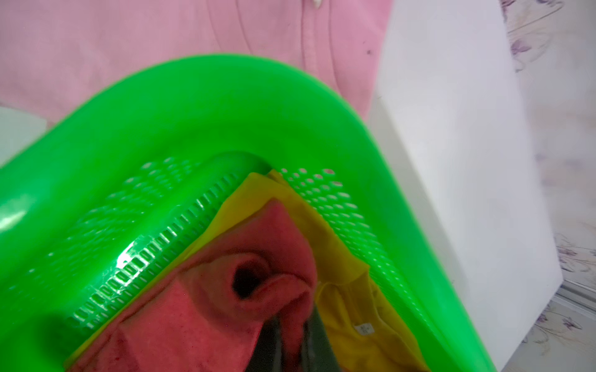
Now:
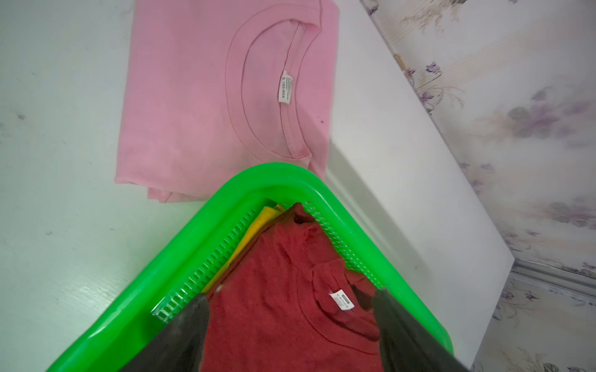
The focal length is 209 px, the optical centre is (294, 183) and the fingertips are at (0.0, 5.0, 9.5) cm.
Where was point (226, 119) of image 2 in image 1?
[201, 9]
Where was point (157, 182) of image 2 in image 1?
[56, 111]
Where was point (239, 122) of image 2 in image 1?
[225, 21]
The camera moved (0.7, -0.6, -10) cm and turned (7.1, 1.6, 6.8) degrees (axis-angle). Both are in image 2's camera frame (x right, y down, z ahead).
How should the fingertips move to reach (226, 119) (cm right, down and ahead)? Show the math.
Match in image 1: (201, 9)
Lens distortion: small
With the camera's turn undone = (201, 9) rotated by (-7.1, -1.6, -6.8) degrees = (185, 58)
Disparity in y = 58 - 119 = -61 px
Pixels from centre = 58 - 183 = -125 px
Depth = (focal length * move down - pixels from centre * move ahead) / disparity = (209 * (-0.6) - (-125) * (-10)) / (-61) = (-125.4 - 1250) / (-61) = -1375.4 / (-61) = 22.5 cm
Right of the camera ≈ -7.4 cm
Down from the camera ≈ -6.5 cm
Offset = (right, down, depth) - fingertips = (-7.4, -6.5, 22.5) - (0.0, 5.0, 9.5) = (-7.4, -11.5, 13.0) cm
If I closed now, would that point be between the fingertips? no
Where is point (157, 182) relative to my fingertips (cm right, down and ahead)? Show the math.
Match in image 1: (56, 111)
Lens distortion: small
With the camera's turn undone = (56, 111) rotated by (-7.1, -1.6, -6.8) degrees = (43, 166)
Disparity in x = 43 - 157 = -114 px
Pixels from centre = 43 - 294 = -251 px
Depth = (focal length * move right - pixels from centre * move ahead) / disparity = (209 * 0.7 - (-251) * (-10)) / (-114) = (146.3 - 2510) / (-114) = -2363.7 / (-114) = 20.7 cm
Right of the camera = (x - centre x) * depth / focal length = (157 - 294) * 20.7 / 209 = -13.6 cm
Down from the camera = (y - centre y) * depth / focal length = (182 - 183) * 20.7 / 209 = -0.1 cm
Offset = (right, down, depth) - fingertips = (-13.6, -0.1, 20.7) - (0.0, 5.0, 9.5) = (-13.6, -5.1, 11.2) cm
If I closed now, would that point be between the fingertips? no
